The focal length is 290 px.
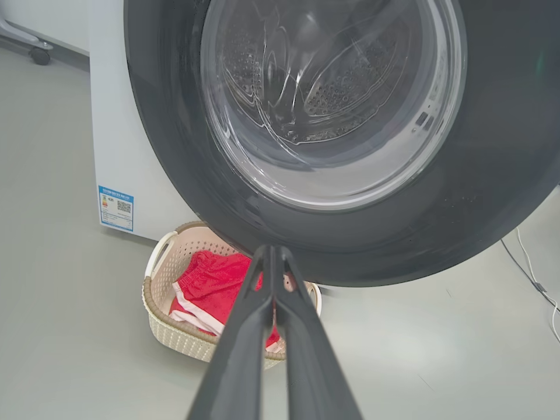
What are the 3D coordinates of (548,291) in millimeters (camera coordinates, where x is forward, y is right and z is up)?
(1091, 1048, -319)

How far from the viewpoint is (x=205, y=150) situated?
404 millimetres

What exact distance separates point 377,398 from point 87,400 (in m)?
0.505

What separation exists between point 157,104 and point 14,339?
0.406 meters

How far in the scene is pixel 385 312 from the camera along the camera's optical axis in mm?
705

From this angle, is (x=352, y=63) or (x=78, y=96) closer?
(x=352, y=63)

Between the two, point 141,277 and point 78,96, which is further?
point 78,96

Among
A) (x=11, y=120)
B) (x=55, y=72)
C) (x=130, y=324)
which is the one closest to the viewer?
(x=130, y=324)

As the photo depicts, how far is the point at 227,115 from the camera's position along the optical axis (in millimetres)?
401

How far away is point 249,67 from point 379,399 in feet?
2.063

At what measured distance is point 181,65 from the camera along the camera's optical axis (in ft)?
1.153

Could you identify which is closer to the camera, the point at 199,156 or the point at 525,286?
the point at 199,156

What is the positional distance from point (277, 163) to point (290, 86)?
108mm

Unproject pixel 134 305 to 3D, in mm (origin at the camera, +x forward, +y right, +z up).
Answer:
(492, -261, -173)

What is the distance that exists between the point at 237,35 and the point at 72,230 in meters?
0.480

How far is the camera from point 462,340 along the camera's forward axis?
2.413ft

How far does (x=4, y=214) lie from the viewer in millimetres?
508

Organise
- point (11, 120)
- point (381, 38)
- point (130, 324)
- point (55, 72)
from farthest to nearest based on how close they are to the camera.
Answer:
1. point (55, 72)
2. point (11, 120)
3. point (130, 324)
4. point (381, 38)

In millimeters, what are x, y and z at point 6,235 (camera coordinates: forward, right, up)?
(483, -498, -46)

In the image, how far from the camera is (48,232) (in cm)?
52.0

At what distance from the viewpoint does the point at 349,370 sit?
0.560 metres

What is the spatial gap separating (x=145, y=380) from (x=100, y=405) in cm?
6.6

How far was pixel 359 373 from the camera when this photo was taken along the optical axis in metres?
0.564
